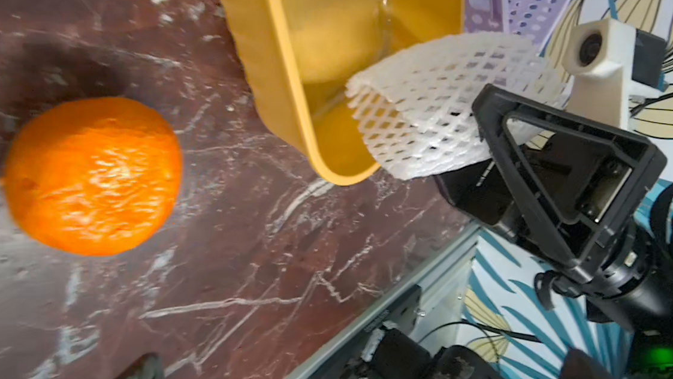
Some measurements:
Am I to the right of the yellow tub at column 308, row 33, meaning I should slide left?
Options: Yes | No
Yes
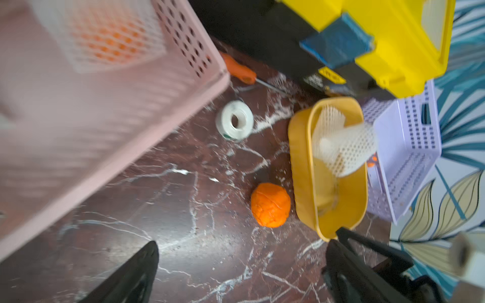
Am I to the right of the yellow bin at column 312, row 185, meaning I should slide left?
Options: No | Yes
No
